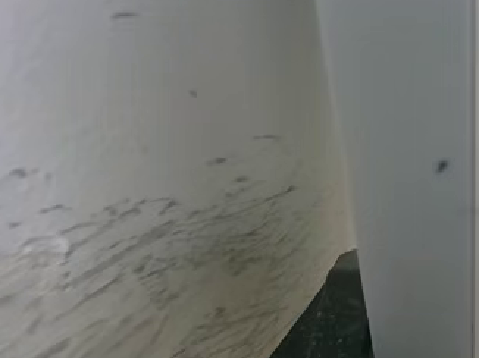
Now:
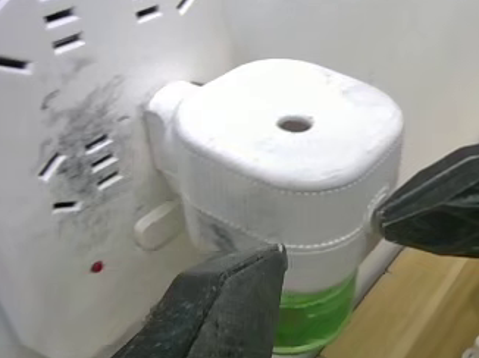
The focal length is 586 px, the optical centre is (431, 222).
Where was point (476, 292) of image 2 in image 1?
out of view
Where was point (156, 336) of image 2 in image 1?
on the gripper
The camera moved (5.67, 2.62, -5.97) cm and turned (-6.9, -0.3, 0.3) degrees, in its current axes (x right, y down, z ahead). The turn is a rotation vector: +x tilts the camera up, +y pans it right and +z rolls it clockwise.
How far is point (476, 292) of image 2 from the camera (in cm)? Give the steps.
In image 1: out of view, so can't triangulate
Depth ≈ 45.5 cm
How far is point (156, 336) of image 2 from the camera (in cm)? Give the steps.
In image 1: it moves with the camera, so can't triangulate
Depth ≈ 7.0 cm
